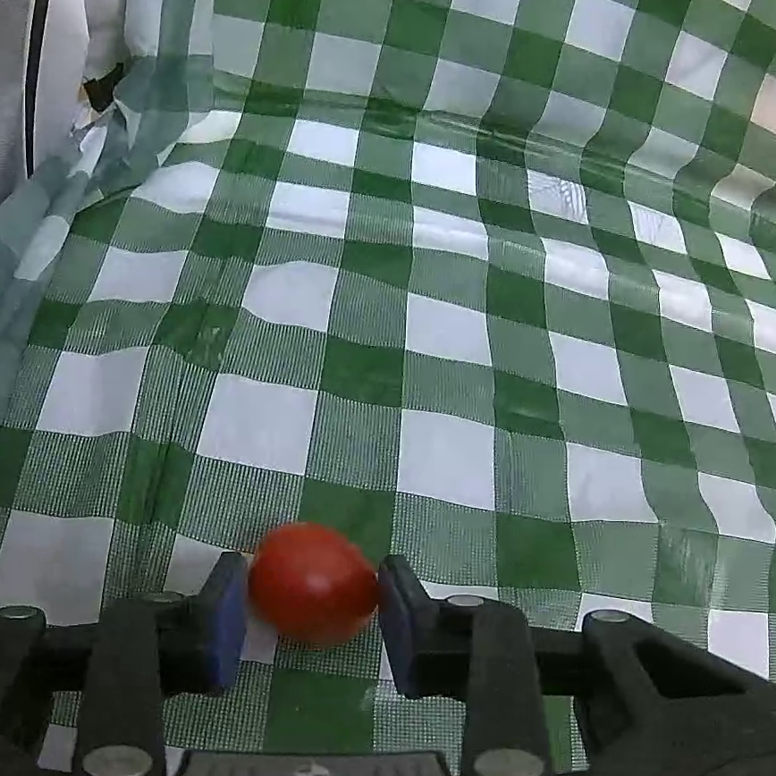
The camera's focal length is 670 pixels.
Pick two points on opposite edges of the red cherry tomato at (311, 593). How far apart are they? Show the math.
Real span ~ 2.9 cm
Edge pixels: (295, 643), (333, 528)
Span in the image = sqrt((333 - 295)**2 + (643 - 528)**2) = 121 px
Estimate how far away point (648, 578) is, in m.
0.197
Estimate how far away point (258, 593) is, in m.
0.146
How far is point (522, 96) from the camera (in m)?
0.304
